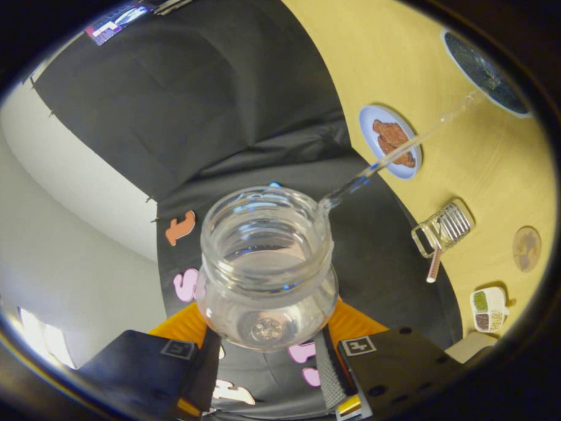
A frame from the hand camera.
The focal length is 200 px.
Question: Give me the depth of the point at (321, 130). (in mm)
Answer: 924 mm

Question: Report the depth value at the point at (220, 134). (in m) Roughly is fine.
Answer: 1.28 m

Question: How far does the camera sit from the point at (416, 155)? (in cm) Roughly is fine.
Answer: 30 cm

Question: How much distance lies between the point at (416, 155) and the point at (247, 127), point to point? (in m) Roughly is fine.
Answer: 1.14 m

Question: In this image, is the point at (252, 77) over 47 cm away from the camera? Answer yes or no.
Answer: yes

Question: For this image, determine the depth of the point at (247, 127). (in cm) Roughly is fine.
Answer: 120 cm

